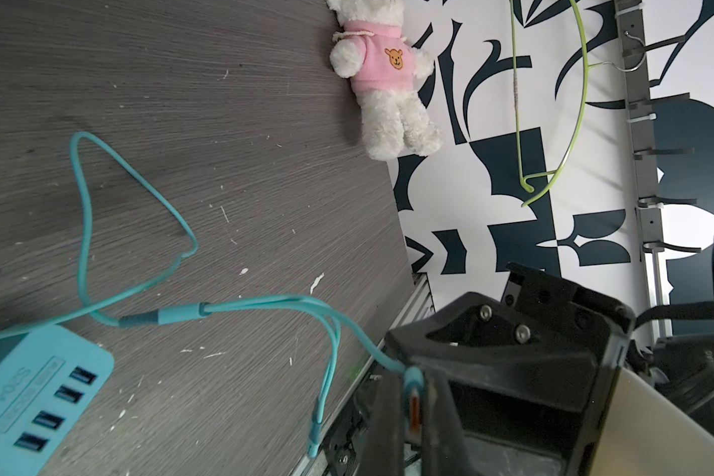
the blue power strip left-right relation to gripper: left
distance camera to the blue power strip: 17.4 cm
